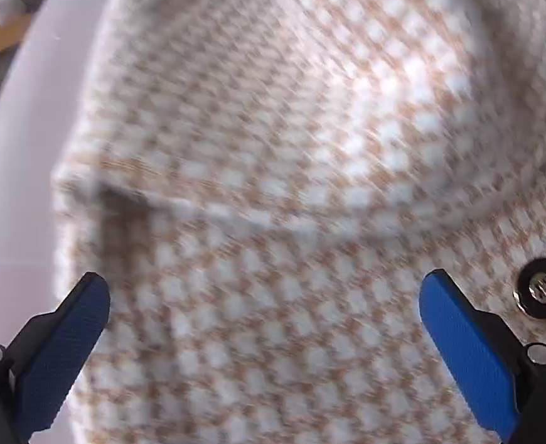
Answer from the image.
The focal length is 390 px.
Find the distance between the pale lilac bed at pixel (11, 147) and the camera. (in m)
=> 0.172 meters
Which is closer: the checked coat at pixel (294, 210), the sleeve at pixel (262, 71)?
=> the checked coat
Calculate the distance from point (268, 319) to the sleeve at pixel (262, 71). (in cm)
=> 11.0 centimeters
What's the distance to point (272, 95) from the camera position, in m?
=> 0.156 meters
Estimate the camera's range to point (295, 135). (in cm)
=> 14.2 centimeters
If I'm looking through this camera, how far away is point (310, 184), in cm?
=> 13.4 centimeters
